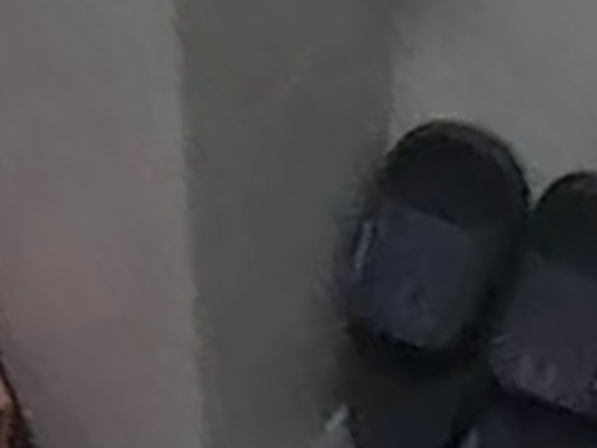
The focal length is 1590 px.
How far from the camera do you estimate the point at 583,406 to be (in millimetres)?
1015

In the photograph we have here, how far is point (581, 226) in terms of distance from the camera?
0.977 metres

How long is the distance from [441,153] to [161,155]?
0.571 feet

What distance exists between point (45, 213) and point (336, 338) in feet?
0.669

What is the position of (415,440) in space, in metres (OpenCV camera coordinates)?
(0.079, 0.147, 1.069)

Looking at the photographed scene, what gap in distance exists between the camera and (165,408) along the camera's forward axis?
109.4 centimetres

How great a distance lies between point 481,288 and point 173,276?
200mm

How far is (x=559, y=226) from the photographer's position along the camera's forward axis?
38.64 inches

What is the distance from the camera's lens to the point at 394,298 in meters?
1.020

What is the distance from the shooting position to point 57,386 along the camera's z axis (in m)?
1.094

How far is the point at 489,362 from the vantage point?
3.365 ft

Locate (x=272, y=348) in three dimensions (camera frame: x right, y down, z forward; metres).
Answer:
(-0.017, 0.083, 1.062)

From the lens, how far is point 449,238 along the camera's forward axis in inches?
39.49

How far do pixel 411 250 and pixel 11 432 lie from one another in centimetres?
27.5

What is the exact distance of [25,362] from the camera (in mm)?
1092

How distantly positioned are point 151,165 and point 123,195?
34 mm

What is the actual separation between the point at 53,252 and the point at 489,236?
0.925 feet

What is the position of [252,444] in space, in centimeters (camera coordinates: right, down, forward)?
(-3.2, 15.2, 109.4)
